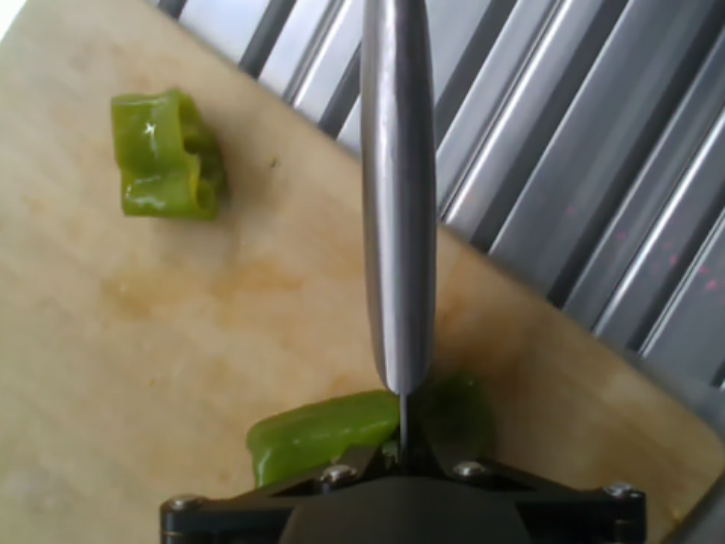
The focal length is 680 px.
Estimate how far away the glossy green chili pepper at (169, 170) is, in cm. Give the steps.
Real span ≈ 4.4 cm
Edges: (161, 94), (175, 217)
Apparent span = √((175 − 161)² + (217 − 94)²) = 124 px
Depth = focal length × real span / apparent span = 680 × 4.4 / 124 = 24.1 cm
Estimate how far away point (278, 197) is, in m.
0.268
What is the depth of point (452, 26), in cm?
28.0
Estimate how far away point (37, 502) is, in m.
0.284
